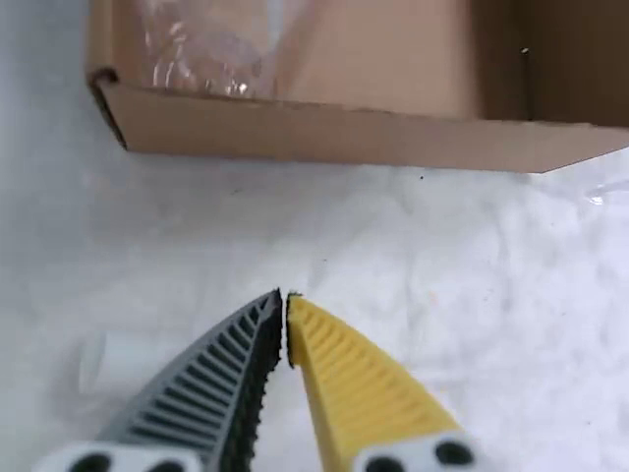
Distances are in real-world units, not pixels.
- point (507, 325) to point (237, 247) dist: 10.7 centimetres
- point (488, 341) distance from lens: 16.7 centimetres
- spatial distance point (119, 147) to point (80, 399): 7.6 centimetres
- measured depth of point (119, 147): 14.1 centimetres
- depth at point (237, 247): 14.6 centimetres
- range to point (80, 399): 12.5 centimetres
- point (507, 325) observed depth: 17.1 centimetres
